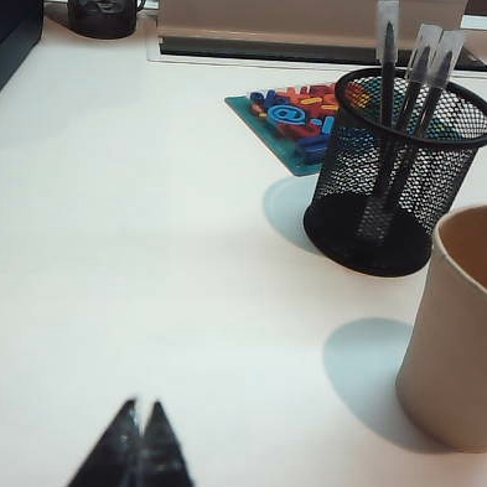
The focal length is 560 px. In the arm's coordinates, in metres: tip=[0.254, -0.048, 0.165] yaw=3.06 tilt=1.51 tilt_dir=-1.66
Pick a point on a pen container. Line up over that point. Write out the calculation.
Pen container: pixel (403, 179)
Spot straight below the gripper: below the image
Gap right in the image ~ 0.123 m
Gap up in the image ~ 0.205 m
Image right, in the arm's axes = (cos(yaw), sin(yaw)) = (cos(3.06), sin(3.06)) = (-0.997, 0.082)
Image up, in the arm's axes = (-sin(yaw), cos(yaw)) = (-0.082, -0.997)
Move = gap right * image right + gap up * image up = 0.123 * (-0.997, 0.082) + 0.205 * (-0.082, -0.997) = (-0.139, -0.194) m
Target = tip + move = (0.254, -0.048) + (-0.139, -0.194) = (0.115, -0.242) m
Length of the move = sqrt((-0.139)**2 + (-0.194)**2) = 0.239 m
Lined up already (within 0.02 m)? 0.239 >= 0.02, so no
